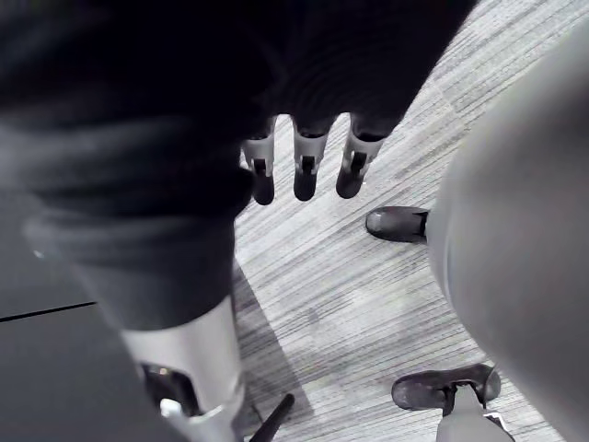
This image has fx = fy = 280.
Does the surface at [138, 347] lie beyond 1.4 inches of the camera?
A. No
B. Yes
B
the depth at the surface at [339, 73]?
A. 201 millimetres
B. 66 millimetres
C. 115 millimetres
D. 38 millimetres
B
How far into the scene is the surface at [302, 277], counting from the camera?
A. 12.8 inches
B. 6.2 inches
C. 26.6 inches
C
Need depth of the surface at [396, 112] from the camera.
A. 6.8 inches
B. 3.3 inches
B
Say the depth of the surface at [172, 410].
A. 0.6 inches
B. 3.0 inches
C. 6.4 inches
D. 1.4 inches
B
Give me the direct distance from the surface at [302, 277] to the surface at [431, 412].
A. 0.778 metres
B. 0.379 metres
B
